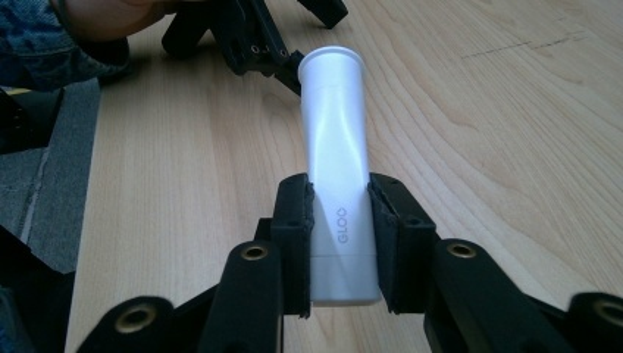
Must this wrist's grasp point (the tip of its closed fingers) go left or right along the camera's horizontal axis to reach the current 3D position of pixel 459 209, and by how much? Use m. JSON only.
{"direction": "right", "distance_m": 0.076}

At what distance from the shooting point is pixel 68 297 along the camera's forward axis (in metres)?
0.256

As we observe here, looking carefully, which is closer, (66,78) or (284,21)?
(66,78)

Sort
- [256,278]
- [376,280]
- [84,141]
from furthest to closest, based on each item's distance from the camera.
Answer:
1. [84,141]
2. [376,280]
3. [256,278]

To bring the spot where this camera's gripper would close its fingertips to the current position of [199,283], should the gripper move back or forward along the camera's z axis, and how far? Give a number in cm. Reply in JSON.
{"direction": "forward", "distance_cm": 5.4}

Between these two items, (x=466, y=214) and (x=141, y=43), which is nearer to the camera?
(x=466, y=214)

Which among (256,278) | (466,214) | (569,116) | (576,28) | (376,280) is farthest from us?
(576,28)

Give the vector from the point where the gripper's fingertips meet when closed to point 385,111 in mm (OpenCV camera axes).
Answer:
(44, -53, 115)

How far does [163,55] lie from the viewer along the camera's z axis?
0.273m

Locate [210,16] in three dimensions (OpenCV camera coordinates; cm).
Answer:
(-6.4, -10.2, 20.4)

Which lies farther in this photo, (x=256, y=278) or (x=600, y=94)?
(x=600, y=94)

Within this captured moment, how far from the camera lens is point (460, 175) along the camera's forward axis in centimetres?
19.6

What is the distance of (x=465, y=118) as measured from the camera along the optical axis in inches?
8.68

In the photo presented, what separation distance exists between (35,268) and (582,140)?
454 mm

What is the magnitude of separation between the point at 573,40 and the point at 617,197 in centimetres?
15.3

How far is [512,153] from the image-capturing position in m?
0.203

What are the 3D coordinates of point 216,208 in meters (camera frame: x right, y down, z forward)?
(-0.056, 0.019, 0.190)

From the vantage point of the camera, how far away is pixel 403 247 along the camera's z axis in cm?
7.1

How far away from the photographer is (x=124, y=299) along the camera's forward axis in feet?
0.536

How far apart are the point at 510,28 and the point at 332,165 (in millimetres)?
279

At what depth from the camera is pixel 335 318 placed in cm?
15.4

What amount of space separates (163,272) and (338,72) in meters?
0.142

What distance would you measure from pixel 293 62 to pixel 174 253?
0.134 metres

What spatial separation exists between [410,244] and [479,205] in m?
0.136

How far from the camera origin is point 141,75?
10.23 inches

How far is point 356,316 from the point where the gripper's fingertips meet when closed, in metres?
0.076

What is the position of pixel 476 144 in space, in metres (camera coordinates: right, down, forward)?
(0.108, -0.021, 0.208)
